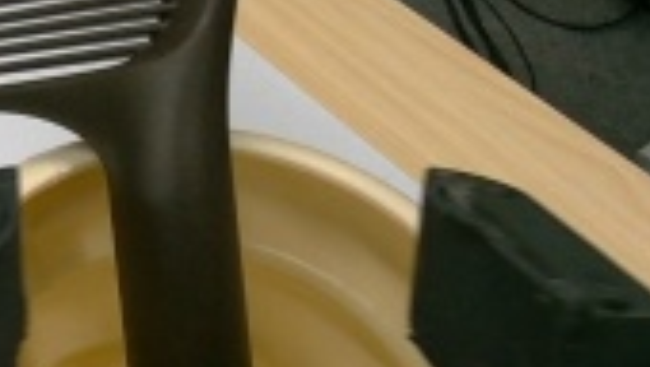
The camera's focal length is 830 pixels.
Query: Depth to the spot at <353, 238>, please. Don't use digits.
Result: One hundred forty-two millimetres
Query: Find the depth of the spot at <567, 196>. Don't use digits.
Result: Three hundred sixteen millimetres
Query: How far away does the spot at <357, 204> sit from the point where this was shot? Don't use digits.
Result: One hundred thirty-six millimetres
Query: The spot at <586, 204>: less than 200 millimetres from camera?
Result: No
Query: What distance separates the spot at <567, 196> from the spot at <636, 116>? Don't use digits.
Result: One thousand one hundred thirty-three millimetres
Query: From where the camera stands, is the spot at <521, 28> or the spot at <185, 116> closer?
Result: The spot at <185, 116>
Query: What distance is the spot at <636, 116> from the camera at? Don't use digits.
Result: One thousand three hundred eighty millimetres
